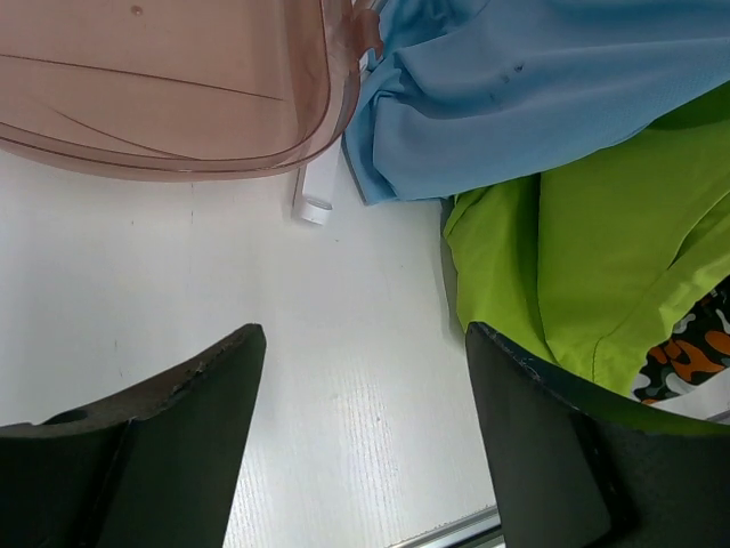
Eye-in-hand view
Of point (282, 435) and point (446, 48), which is a longer way from the camera?
=> point (446, 48)
distance camera point (508, 49)
=> 12.7 inches
Please give distance of the white table near (171, 285) from point (520, 507).
=> 12.3 inches
